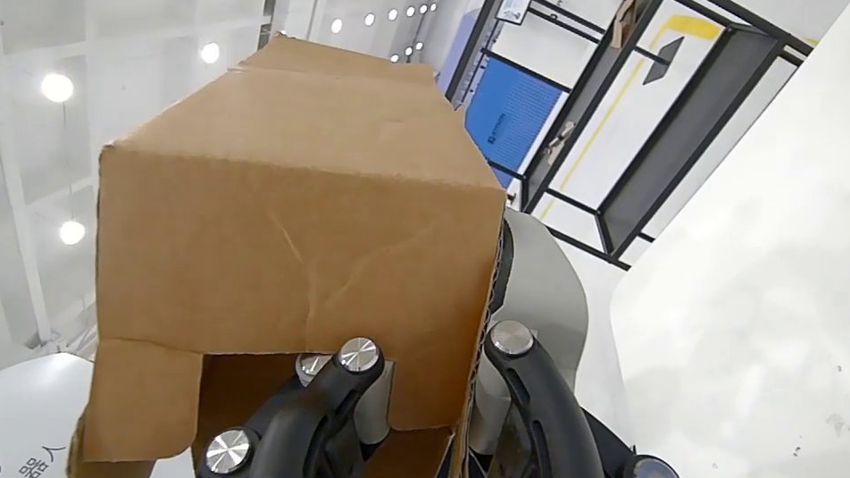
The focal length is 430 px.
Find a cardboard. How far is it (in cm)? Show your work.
Location: (312, 201)
Edge pixels: (96, 281), (483, 320)
Size in pixels = sqrt((483 - 96)^2 + (320 - 281)^2) = 389 px
True size: about 8.8 cm
Distance = focal length * true size / size in pixels = 430 * 8.8 / 389 = 9.7 cm
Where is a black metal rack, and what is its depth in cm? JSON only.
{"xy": [749, 44], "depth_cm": 114.3}
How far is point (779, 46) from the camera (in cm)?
103.1
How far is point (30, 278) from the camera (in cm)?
332.7
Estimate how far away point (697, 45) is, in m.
2.26
